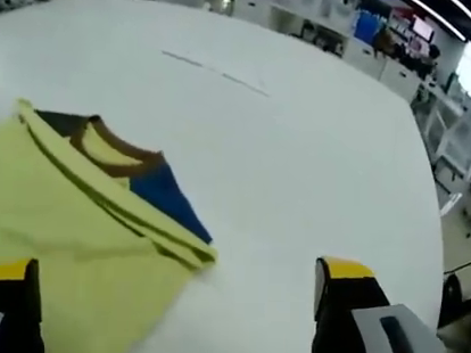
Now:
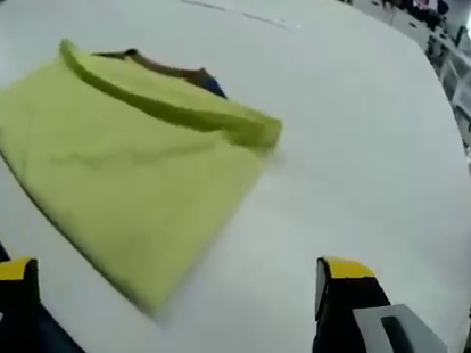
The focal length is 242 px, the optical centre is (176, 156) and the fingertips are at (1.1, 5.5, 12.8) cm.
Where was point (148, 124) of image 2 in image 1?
[95, 215]
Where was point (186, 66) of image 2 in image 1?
[144, 145]
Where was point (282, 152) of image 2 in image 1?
[219, 268]
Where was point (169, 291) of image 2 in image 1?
out of view
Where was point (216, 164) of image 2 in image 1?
[150, 274]
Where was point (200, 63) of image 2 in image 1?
[160, 142]
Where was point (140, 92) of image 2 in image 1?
[87, 180]
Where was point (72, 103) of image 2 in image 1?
[27, 175]
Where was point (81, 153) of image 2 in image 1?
[31, 235]
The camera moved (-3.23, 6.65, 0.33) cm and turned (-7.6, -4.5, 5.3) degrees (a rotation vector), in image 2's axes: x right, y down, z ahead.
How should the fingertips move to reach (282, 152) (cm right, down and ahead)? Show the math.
Match in image 1: (219, 268)
Lens distortion: too large to triangulate
Depth by eye ≈ 21.1 cm
Right of the camera ≈ 9.9 cm
Down from the camera ≈ -0.4 cm
From the fingertips = (right, down, depth) - fingertips = (9.9, -0.4, 21.1) - (1.1, 5.5, 12.8) = (8.8, -5.9, 8.3) cm
Would the fingertips close on that exact spot? no
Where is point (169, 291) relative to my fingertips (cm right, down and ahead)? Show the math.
Match in image 1: out of view, so can't triangulate
Depth by eye ≈ 14.1 cm
Right of the camera ≈ -0.5 cm
Down from the camera ≈ 8.9 cm
From the fingertips = (right, down, depth) - fingertips = (-0.5, 8.9, 14.1) - (1.1, 5.5, 12.8) = (-1.6, 3.4, 1.3) cm
Would the fingertips close on that exact spot? no
